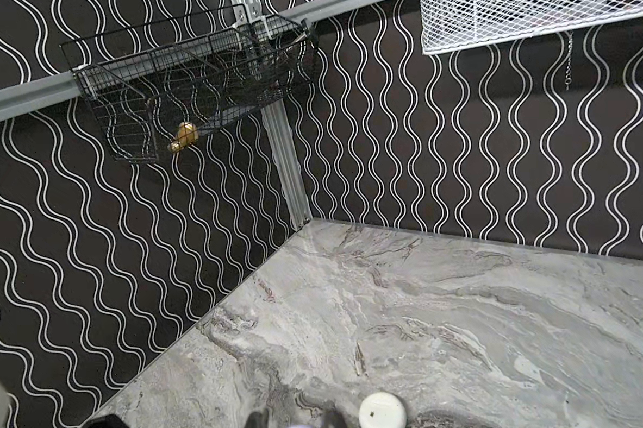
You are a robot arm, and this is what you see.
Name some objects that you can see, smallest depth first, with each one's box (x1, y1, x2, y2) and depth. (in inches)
1. small gold object: [169, 121, 199, 153], 19.3 in
2. black wire basket: [61, 5, 319, 163], 23.4 in

